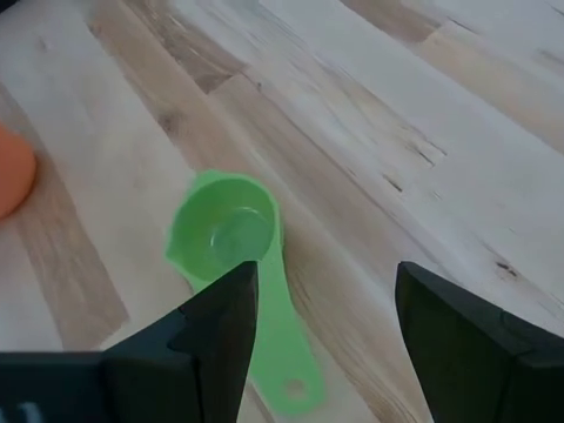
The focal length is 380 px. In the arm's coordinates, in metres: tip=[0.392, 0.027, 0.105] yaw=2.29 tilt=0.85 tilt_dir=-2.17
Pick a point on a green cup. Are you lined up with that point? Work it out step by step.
Green cup: pixel (226, 233)
Going straight down, the gripper lands at: (369, 338)
Offset right in the image: about -0.084 m
Offset up in the image: about 0.065 m
Image right, in the arm's axes = (cos(yaw), sin(yaw)) = (cos(2.29), sin(2.29)) = (-0.659, 0.752)
Image up, in the arm's axes = (-sin(yaw), cos(yaw)) = (-0.752, -0.659)
Move = offset right * image right + offset up * image up = -0.084 * (-0.659, 0.752) + 0.065 * (-0.752, -0.659) = (0.006, -0.106) m
Target = tip + move = (0.392, 0.027) + (0.006, -0.106) = (0.398, -0.079) m
Length of the move = sqrt(0.006^2 + (-0.106)^2) = 0.106 m
Lined up (within 0.02 m)? 0.106 >= 0.02, so no
